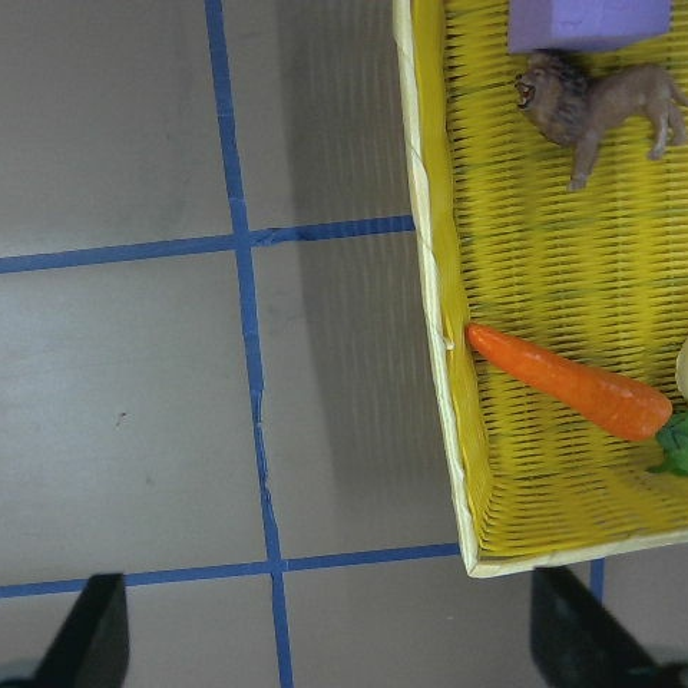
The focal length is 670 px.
alignment move for the purple block (centimeters)? Answer in JSON. Count right and up as positive.

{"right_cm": 13.2, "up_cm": 19.9}

how far sideways is the toy lion from the tool tip
Report lengths in centimeters. Answer in JSON. Count right as positive.

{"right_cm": 15.1}

To point my fingers straight at the toy lion, up or down in my image? Answer in JSON.

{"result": "up"}

